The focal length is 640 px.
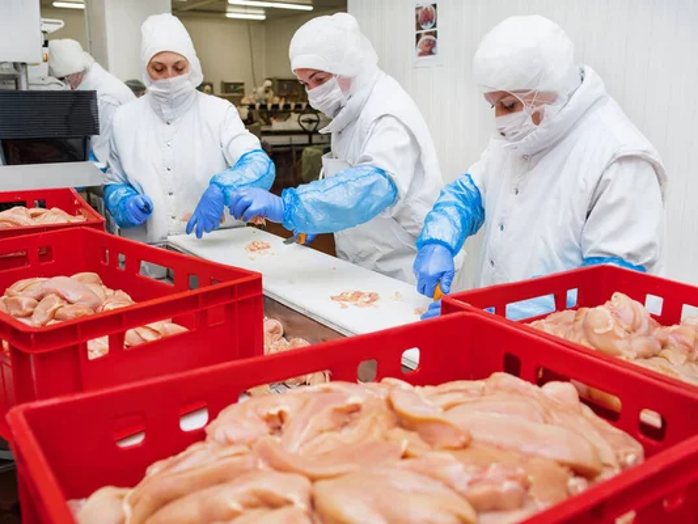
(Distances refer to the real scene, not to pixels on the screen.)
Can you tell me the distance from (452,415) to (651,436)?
0.36 meters

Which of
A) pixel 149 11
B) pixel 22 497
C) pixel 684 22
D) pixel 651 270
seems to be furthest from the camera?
pixel 149 11

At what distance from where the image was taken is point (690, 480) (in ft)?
2.45

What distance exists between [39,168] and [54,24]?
4.92ft

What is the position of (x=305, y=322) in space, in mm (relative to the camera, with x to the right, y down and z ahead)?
(-149, 210, 2210)

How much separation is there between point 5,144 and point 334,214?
4.96ft

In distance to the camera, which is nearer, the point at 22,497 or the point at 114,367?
the point at 22,497

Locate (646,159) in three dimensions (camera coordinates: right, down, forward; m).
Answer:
(0.93, -0.32, 2.03)

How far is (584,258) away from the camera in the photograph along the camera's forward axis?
2.03 m

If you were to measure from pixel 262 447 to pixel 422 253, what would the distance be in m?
1.55

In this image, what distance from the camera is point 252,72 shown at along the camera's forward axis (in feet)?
53.0

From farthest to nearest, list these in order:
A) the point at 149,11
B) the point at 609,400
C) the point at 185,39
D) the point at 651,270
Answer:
1. the point at 149,11
2. the point at 185,39
3. the point at 651,270
4. the point at 609,400

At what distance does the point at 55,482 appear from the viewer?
25.8 inches

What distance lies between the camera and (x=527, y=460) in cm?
82

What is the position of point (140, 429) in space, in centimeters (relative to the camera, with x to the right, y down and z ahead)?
(-41, 33, 124)

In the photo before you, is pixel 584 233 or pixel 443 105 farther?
pixel 443 105

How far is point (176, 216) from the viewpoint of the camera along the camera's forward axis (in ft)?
11.8

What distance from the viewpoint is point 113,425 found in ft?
2.84

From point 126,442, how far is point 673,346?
44.7 inches

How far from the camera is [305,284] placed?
8.04ft

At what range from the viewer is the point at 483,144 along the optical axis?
12.5 feet

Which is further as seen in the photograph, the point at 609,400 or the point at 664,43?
the point at 664,43

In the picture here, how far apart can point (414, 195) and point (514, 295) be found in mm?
1632
